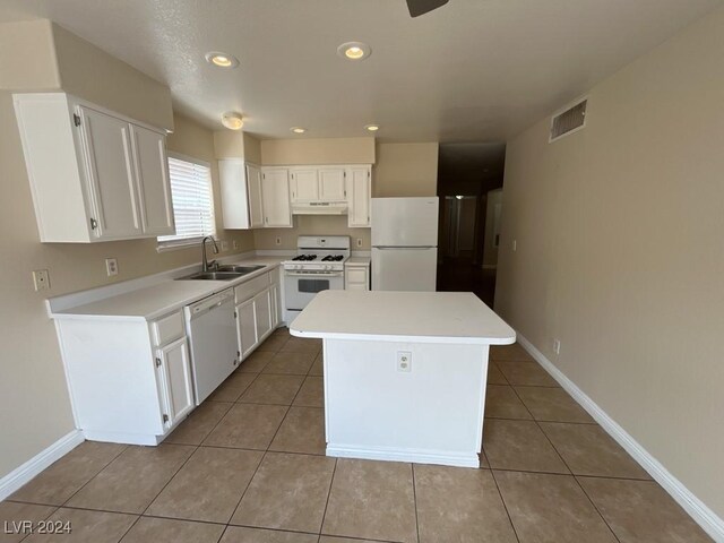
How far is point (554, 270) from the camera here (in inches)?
106

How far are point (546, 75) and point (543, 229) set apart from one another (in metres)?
1.33

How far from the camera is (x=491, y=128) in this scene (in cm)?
333

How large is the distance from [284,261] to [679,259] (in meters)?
3.38

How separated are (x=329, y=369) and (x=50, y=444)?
1721mm

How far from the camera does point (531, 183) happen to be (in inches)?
126

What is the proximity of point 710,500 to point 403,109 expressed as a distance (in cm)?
310

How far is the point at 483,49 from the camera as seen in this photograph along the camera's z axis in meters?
1.76

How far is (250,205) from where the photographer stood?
362 centimetres

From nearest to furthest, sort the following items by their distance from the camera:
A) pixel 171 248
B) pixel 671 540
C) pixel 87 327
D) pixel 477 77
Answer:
pixel 671 540
pixel 87 327
pixel 477 77
pixel 171 248

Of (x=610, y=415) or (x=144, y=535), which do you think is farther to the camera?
(x=610, y=415)

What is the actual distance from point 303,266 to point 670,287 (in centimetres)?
314

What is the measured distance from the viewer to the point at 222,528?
1.42 metres

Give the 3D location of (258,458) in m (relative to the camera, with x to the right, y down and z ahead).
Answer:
(-0.62, 1.13, 1.84)

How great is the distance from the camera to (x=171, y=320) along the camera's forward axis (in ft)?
6.37

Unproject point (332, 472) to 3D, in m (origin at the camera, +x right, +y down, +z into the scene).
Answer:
(-0.17, 1.14, 1.74)

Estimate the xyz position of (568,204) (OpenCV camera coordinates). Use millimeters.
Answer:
(1712, -558, 2527)

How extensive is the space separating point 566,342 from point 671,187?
140 centimetres

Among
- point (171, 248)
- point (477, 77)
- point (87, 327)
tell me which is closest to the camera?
point (87, 327)

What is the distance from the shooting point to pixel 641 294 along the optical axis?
70.7 inches

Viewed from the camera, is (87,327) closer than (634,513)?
No

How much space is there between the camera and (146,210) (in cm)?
212

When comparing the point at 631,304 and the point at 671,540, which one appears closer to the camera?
the point at 671,540
